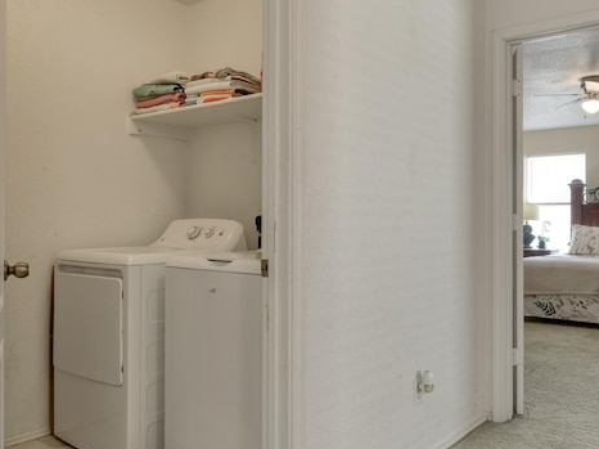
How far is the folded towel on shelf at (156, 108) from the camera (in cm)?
291.6
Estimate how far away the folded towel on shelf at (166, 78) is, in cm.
285.4
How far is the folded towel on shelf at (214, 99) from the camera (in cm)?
265.4
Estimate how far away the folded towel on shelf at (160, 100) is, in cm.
289.5
